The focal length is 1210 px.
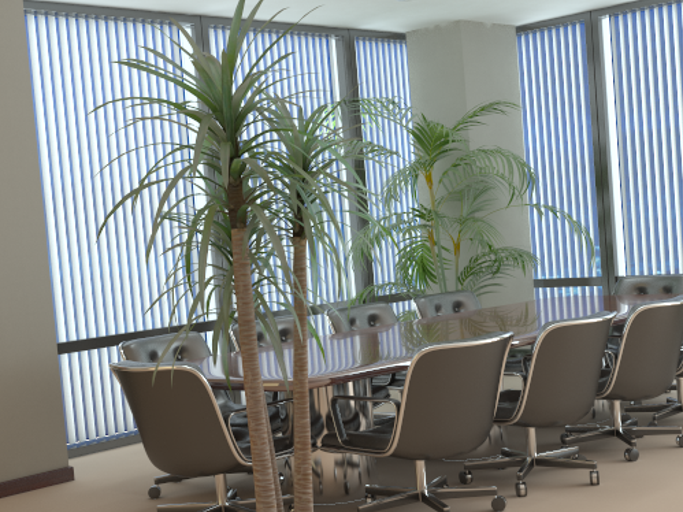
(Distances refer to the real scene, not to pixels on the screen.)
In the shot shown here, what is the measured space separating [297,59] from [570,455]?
15.3ft

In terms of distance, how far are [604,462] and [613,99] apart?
15.3 ft

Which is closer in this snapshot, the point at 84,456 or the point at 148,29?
the point at 84,456

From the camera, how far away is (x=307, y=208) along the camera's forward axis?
3471 millimetres

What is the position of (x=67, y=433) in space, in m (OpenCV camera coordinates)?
(-1.87, 1.21, 8.19)

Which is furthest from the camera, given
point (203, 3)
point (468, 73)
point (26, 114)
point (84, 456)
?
point (468, 73)

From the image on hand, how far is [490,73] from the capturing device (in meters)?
10.5

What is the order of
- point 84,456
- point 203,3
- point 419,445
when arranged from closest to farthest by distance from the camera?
point 419,445, point 84,456, point 203,3

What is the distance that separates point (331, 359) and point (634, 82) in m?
5.36

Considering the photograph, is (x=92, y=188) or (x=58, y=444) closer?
(x=58, y=444)

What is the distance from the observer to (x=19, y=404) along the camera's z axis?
7.02m

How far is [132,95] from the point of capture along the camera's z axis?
8.73 meters

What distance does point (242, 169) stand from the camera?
3.28 meters

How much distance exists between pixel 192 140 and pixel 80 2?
1402 mm

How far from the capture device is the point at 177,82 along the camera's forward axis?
320cm

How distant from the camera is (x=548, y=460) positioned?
243 inches

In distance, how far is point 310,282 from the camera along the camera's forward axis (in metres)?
9.90

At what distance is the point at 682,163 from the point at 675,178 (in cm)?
13

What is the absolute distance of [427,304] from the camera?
28.1 ft

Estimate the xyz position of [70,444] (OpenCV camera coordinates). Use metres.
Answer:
(-1.84, 1.28, 8.13)

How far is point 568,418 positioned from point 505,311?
2022mm

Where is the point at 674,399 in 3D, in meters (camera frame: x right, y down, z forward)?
(2.13, 0.92, 7.73)
